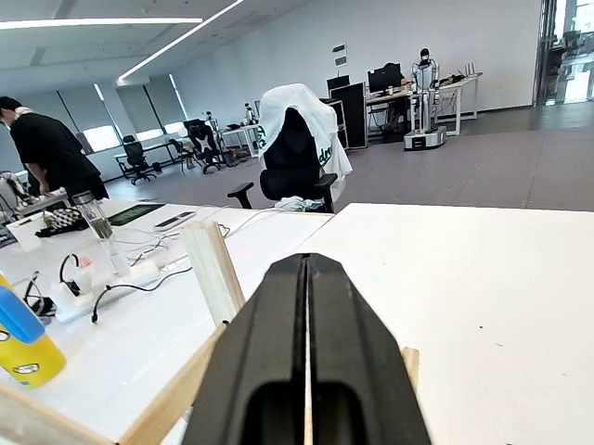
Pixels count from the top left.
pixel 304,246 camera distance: 559 millimeters
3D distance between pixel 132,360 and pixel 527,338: 486 millimeters
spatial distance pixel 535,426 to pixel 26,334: 567 millimeters
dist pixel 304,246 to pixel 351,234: 97 millimeters
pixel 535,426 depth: 239 millimeters
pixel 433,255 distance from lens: 461 millimeters
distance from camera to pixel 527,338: 309 millimeters
